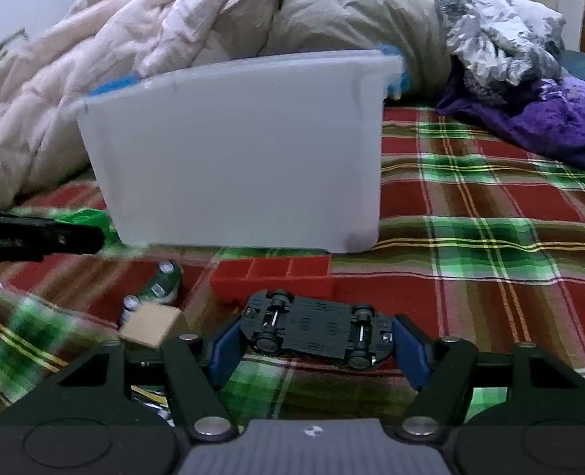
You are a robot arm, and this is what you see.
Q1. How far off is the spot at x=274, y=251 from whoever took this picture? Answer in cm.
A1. 27.1 centimetres

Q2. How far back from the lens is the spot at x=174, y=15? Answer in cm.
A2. 54.7 centimetres

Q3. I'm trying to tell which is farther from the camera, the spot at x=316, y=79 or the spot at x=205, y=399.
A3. the spot at x=316, y=79

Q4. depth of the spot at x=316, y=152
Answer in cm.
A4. 22.2 centimetres

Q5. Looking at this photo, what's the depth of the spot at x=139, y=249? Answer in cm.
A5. 30.2 centimetres

